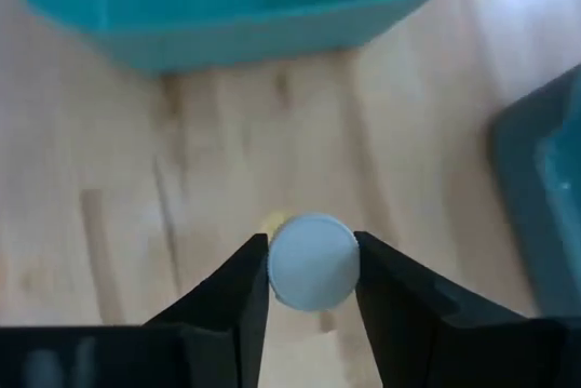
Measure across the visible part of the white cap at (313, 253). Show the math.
Real span ≈ 2.6 cm
Edge pixels: (313, 213), (313, 310)
Span in pixels = 310 - 213 = 97 px
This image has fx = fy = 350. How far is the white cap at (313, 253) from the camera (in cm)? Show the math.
Depth = focal length × real span / span in pixels = 350 × 2.6 / 97 = 9.4 cm
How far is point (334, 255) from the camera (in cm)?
9.6
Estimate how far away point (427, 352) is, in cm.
6.7
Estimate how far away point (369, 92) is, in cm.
22.1
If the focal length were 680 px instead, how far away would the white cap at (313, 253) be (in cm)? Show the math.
Depth = focal length × real span / span in pixels = 680 × 2.6 / 97 = 18.2 cm
